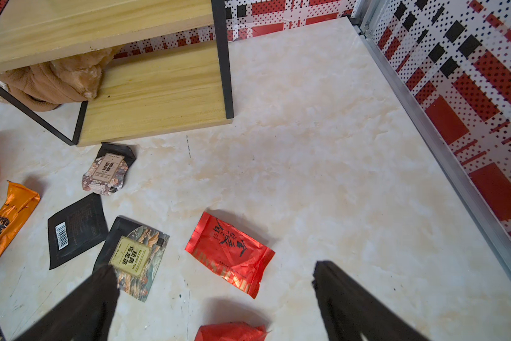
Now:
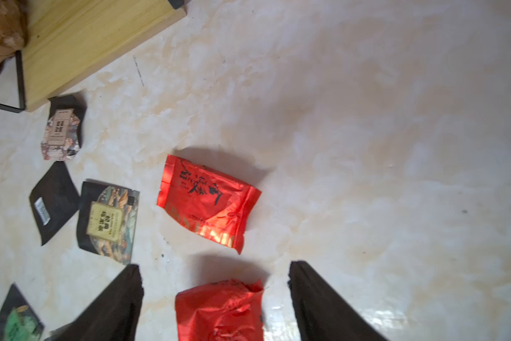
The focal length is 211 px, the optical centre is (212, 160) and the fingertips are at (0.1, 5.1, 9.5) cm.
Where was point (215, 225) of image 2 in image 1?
[238, 272]
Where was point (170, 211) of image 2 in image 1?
[198, 256]
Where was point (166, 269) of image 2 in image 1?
[181, 309]
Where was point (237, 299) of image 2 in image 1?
[250, 335]
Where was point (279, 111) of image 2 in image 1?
[287, 201]
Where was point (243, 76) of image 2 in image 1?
[265, 172]
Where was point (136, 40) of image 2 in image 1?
[192, 126]
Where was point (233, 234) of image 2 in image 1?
[249, 282]
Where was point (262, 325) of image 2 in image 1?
out of view
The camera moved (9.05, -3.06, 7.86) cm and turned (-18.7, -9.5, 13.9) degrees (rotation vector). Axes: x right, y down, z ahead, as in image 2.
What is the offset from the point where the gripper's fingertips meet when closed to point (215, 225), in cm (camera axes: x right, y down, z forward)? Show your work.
Same point in image 1: (238, 272)
Lens distortion: small
Corrected for the turn = (238, 272) rotated by (18.7, 9.5, -13.9) degrees = (287, 185)
Shift in x = 287 − 215 = 72 px
Pixels from centre = 287 − 212 = 75 px
Depth = (focal length × move right − pixels from centre × move ahead) / shift = (211 × 9.05 − 75 × 7.86) / 72 = (1909.55 − 589.5) / 72 = 1320.05 / 72 = 18.3 cm
Right of the camera ≈ 0.3 cm
Down from the camera ≈ 5.3 cm
From the fingertips = (right, down, depth) − fingertips = (0.3, 5.3, 18.3) − (0.1, 5.1, 9.5) = (0.2, 0.2, 8.8) cm
Is that point where the fingertips would close? no
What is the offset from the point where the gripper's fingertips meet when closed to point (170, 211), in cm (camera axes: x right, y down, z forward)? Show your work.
Same point in image 1: (198, 256)
Lens distortion: small
Corrected for the turn = (198, 256) rotated by (18.7, 9.5, -13.9) degrees = (247, 179)
Shift in x = 247 − 170 = 77 px
Pixels from centre = 247 − 212 = 35 px
Depth = (focal length × move right − pixels from centre × move ahead) / shift = (211 × 9.05 − 35 × 7.86) / 77 = (1909.55 − 275.1) / 77 = 1634.45 / 77 = 21.2 cm
Right of the camera ≈ -4.3 cm
Down from the camera ≈ 4.9 cm
From the fingertips = (right, down, depth) − fingertips = (-4.3, 4.9, 21.2) − (0.1, 5.1, 9.5) = (-4.4, -0.2, 11.7) cm
Is that point where the fingertips would close? no
